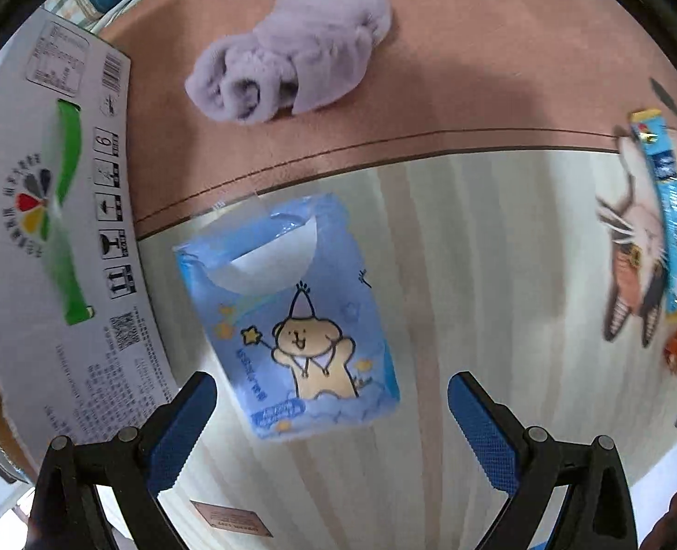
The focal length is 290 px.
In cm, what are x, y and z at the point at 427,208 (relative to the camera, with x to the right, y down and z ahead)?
(3.8, -2.9, 11.6)

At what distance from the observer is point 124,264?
119 millimetres

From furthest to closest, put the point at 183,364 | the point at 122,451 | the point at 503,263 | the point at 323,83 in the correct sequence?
the point at 183,364, the point at 503,263, the point at 323,83, the point at 122,451

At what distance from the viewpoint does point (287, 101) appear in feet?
0.330

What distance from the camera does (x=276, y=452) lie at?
0.468 ft

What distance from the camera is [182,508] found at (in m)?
0.169

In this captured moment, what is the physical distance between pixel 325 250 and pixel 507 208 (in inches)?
3.44

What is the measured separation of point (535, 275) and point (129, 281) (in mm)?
208

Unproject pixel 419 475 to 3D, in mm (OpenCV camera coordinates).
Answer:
(51, 123, 139)

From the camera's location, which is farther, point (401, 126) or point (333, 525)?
point (333, 525)

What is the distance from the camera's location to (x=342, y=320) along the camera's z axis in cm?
9.8

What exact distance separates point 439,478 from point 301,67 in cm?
22.5

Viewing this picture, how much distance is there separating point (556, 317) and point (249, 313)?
0.150 meters

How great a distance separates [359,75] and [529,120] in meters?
0.087

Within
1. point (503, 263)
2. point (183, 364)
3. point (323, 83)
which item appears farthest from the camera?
point (183, 364)

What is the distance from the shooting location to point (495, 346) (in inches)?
4.83

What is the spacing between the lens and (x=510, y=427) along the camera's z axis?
0.062m

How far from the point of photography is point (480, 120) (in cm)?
10.7

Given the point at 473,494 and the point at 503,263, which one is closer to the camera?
the point at 503,263

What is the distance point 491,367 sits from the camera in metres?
0.125

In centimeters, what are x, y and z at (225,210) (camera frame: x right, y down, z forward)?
(-5.2, -3.0, 12.2)

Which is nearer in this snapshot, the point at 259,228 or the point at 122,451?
the point at 122,451

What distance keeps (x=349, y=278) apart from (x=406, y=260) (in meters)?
0.035
